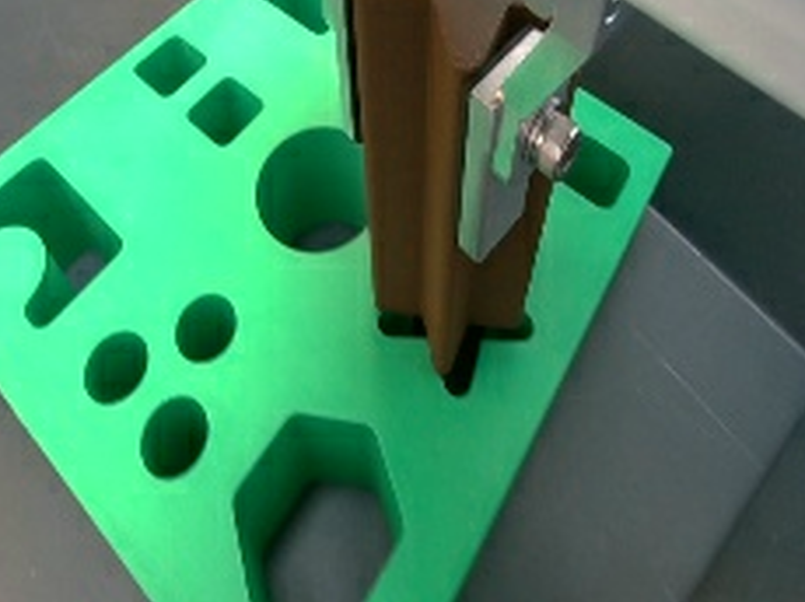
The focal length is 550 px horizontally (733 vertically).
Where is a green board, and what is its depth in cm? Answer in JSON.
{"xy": [148, 295], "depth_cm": 20.3}
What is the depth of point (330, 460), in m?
0.208
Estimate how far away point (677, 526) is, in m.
0.218
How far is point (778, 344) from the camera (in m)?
0.256
